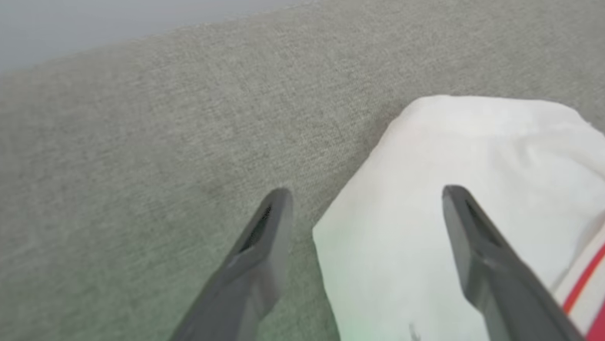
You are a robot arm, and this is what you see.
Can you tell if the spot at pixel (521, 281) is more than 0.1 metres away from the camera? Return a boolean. False
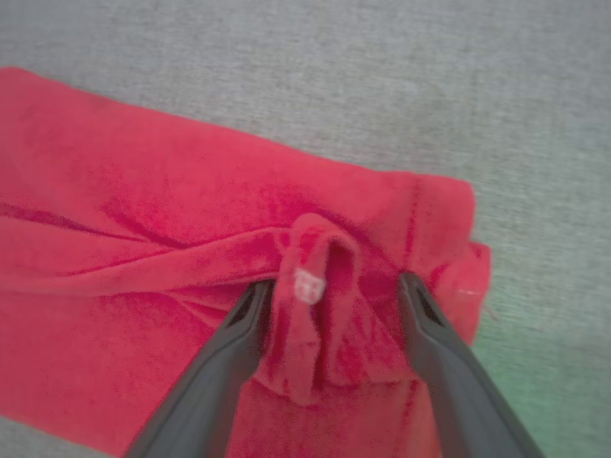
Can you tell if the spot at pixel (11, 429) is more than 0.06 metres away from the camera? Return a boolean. True
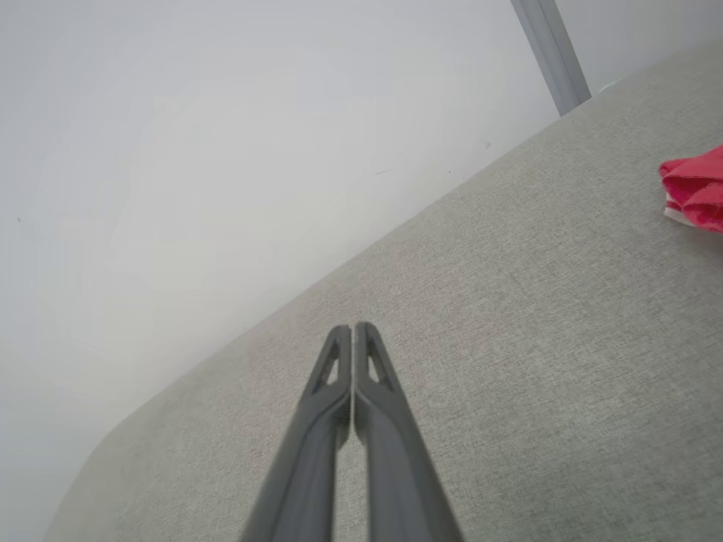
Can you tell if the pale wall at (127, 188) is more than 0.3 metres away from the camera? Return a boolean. True
